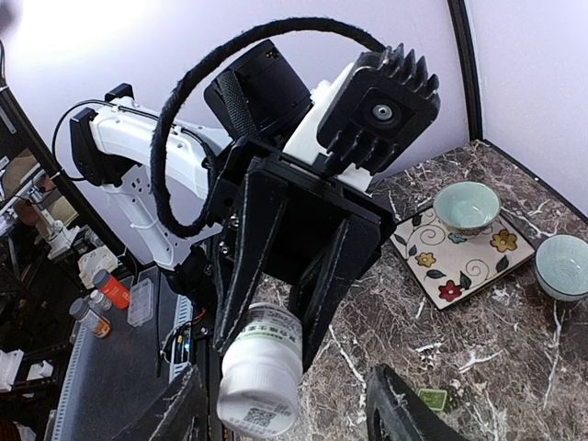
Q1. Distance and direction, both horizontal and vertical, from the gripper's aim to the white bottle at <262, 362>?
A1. left 8 millimetres and up 7 millimetres

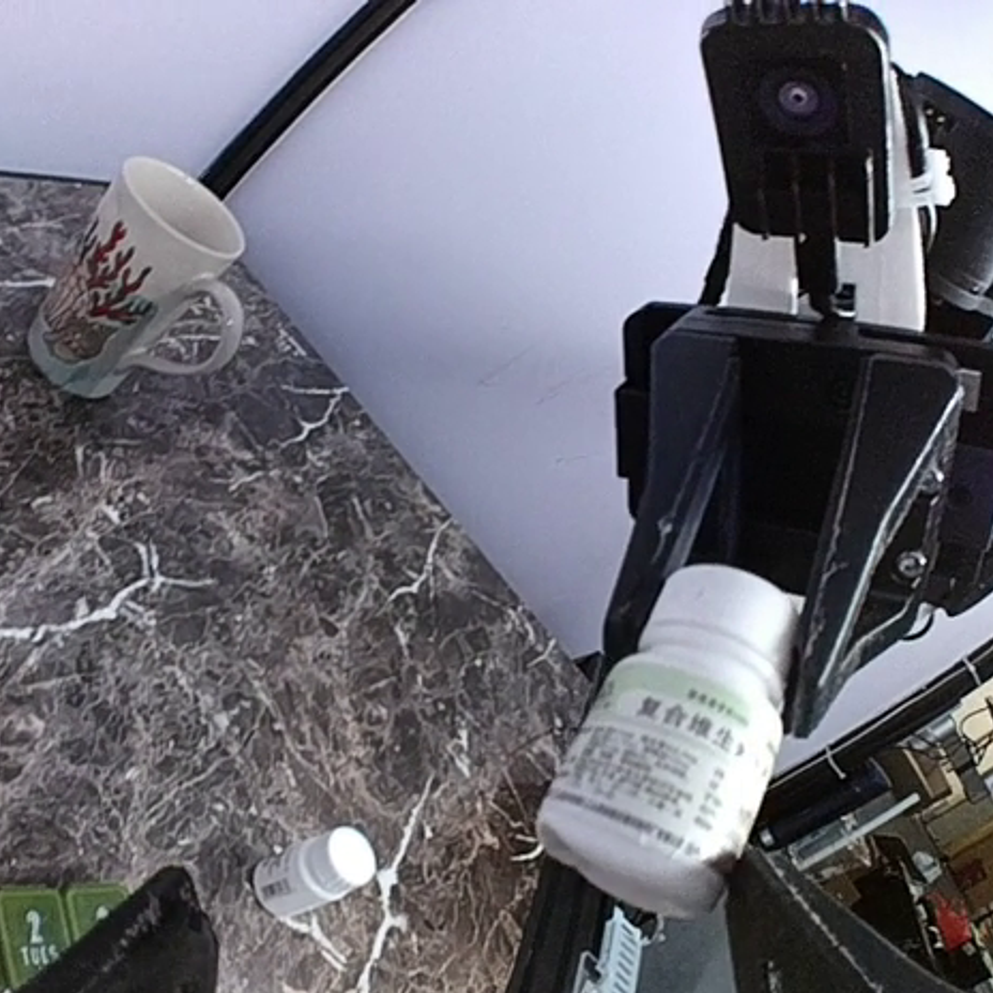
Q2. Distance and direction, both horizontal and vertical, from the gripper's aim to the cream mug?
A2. left 168 millimetres and up 76 millimetres

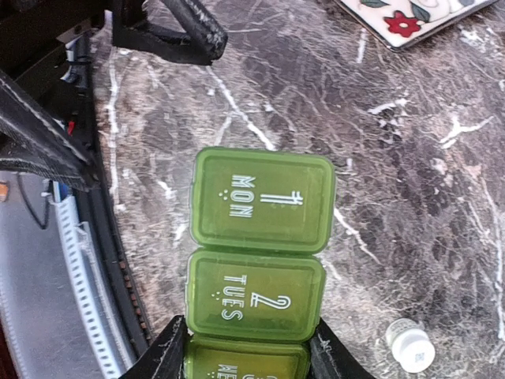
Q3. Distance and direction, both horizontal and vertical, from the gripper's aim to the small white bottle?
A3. right 112 millimetres and down 67 millimetres

